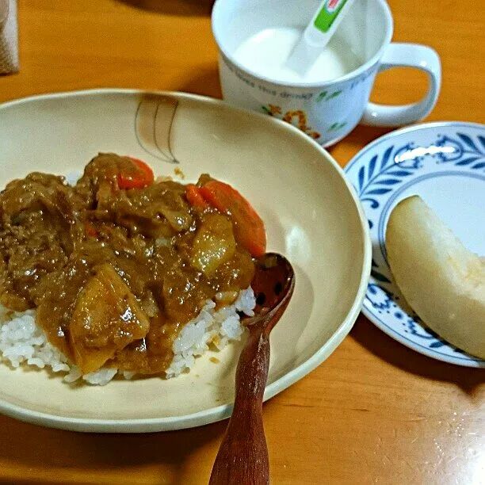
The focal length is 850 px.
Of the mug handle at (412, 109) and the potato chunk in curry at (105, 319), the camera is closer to the potato chunk in curry.
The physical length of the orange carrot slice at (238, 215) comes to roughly 4.1 cm.
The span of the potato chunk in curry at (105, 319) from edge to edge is 3.1 cm.
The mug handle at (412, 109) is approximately 3.2 cm in width.
